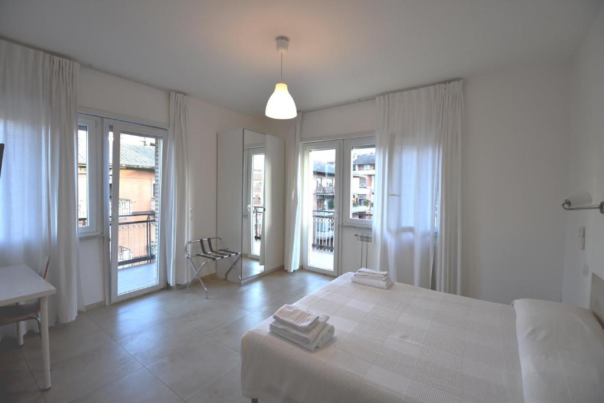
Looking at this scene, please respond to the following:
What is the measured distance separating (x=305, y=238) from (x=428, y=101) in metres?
2.82

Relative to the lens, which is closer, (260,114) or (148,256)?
(148,256)

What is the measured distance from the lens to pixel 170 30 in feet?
7.40

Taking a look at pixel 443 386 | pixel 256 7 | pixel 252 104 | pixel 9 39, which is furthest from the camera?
pixel 252 104

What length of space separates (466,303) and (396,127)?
2292mm

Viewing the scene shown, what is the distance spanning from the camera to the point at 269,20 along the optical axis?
82.5 inches

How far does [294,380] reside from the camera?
4.61 feet

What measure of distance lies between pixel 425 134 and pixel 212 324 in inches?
131

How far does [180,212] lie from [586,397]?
12.9 feet

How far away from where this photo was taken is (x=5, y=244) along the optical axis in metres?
2.43

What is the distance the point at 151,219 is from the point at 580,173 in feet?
15.3

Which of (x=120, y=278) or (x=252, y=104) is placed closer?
(x=120, y=278)

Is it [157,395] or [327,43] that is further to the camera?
[327,43]

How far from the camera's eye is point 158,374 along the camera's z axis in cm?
205

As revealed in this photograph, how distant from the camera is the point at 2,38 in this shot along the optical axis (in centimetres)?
237

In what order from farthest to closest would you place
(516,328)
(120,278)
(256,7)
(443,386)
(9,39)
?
(120,278)
(9,39)
(256,7)
(516,328)
(443,386)

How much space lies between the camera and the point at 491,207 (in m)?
3.01

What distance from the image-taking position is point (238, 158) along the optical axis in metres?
4.04

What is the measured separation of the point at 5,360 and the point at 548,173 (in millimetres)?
5206

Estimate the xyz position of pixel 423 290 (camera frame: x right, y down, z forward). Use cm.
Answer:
(109, 80, 239)

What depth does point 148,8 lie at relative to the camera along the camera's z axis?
198 centimetres

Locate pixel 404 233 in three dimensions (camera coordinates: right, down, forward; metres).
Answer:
(1.36, 0.43, 3.54)

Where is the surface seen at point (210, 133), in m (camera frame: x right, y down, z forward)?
(-1.45, -1.07, 4.20)
